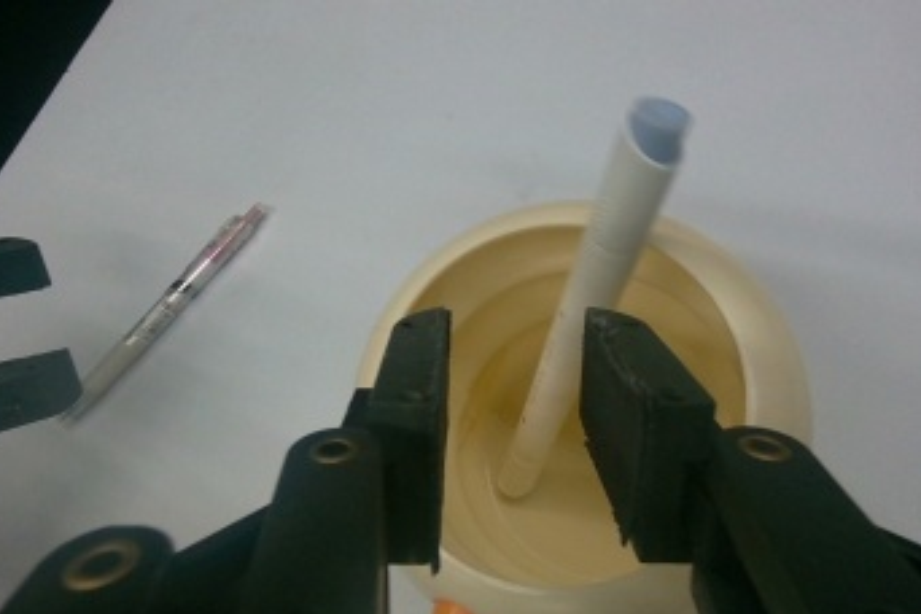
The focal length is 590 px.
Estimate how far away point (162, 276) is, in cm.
31.6
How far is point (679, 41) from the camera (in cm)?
25.9
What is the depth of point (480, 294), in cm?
15.6
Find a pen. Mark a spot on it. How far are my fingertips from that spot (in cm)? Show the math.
Where the fingertips would meet: pixel (511, 356), depth ≈ 11.2 cm
Pen: pixel (241, 224), depth ≈ 29.9 cm
Ahead = object depth − fingertip depth = 29.9 − 11.2 = 18.7 cm
Right of the fingertips ≈ -12.3 cm
Down from the fingertips ≈ -5.6 cm
Distance = √(ahead² + right² + down²) = √(18.7² + (-12.3)² + (-5.6)²) = 23.1 cm
